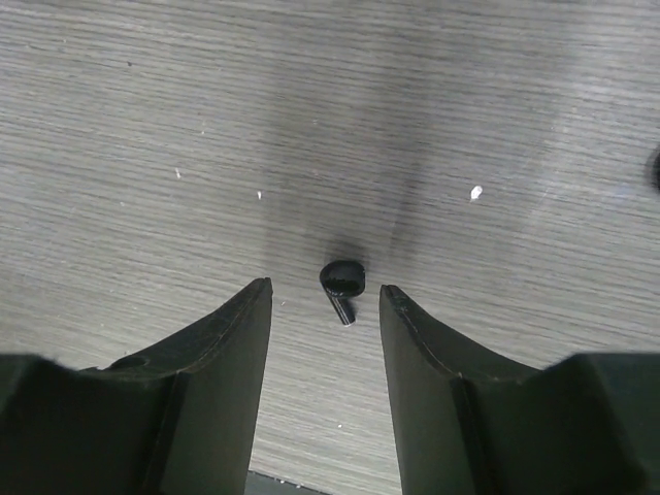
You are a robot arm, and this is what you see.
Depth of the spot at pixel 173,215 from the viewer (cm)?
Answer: about 16.9 cm
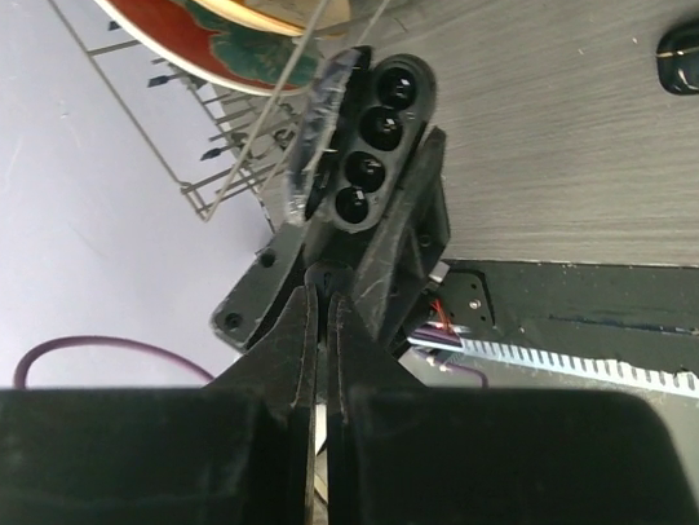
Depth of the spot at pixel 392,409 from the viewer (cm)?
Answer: about 3.6 cm
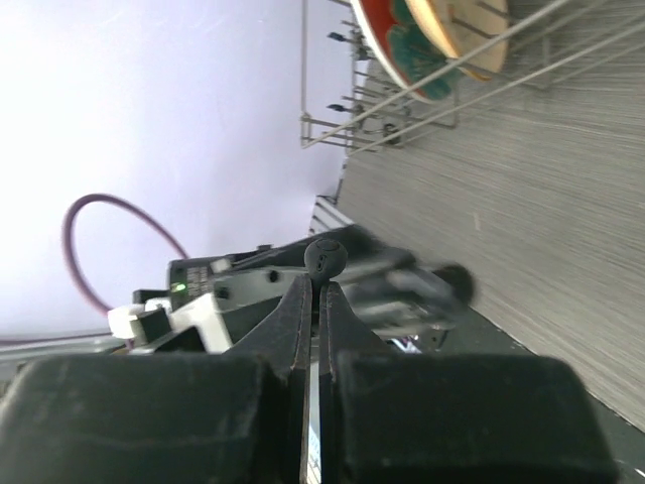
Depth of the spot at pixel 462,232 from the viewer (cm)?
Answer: about 49.4 cm
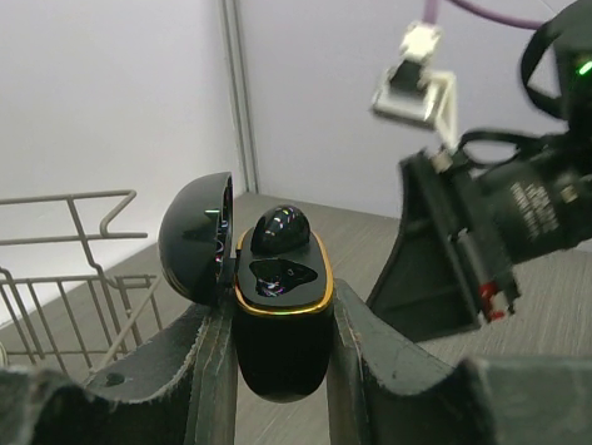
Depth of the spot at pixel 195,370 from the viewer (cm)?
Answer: about 8.0 cm
